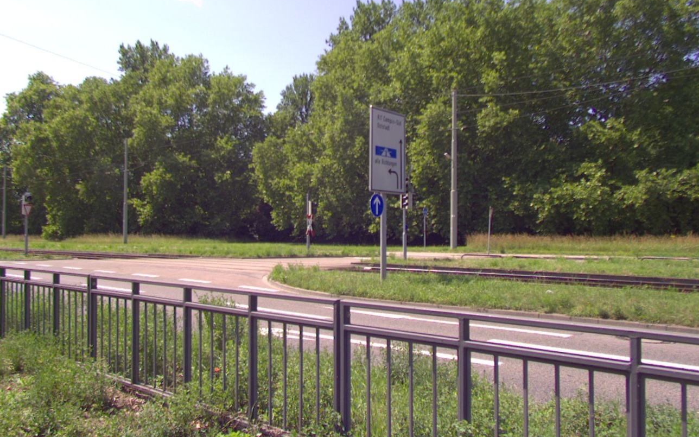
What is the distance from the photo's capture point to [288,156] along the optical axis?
53602mm

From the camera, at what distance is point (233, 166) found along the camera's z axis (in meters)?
67.4

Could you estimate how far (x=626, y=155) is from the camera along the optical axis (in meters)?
40.5

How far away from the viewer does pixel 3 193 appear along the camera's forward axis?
6708cm

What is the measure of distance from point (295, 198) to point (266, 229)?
53.6ft

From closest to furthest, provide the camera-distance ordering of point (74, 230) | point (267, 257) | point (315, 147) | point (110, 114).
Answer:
1. point (267, 257)
2. point (315, 147)
3. point (74, 230)
4. point (110, 114)

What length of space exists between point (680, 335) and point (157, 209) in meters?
59.6

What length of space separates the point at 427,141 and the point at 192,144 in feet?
127

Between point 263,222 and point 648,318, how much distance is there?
6083 centimetres

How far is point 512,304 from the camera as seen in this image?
11014 millimetres

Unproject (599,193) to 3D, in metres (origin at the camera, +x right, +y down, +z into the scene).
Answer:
(16.51, -1.61, 37.58)

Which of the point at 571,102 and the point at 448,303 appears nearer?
the point at 448,303

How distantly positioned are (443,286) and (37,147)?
2563 inches

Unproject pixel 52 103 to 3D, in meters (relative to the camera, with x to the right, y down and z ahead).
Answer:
(-40.06, -15.06, 69.94)

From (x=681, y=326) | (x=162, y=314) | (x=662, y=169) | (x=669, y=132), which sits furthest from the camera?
(x=669, y=132)

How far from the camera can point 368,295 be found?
1292 centimetres

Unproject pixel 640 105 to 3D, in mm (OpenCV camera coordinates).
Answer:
(21193, -8065, 41671)

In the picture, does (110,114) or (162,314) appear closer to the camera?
(162,314)

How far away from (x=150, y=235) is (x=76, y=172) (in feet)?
46.6

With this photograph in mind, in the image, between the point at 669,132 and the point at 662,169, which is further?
the point at 669,132

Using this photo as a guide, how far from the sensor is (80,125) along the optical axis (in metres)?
62.1

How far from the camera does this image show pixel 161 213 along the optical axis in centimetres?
6466

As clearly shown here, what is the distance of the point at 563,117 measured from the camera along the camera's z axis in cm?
4497
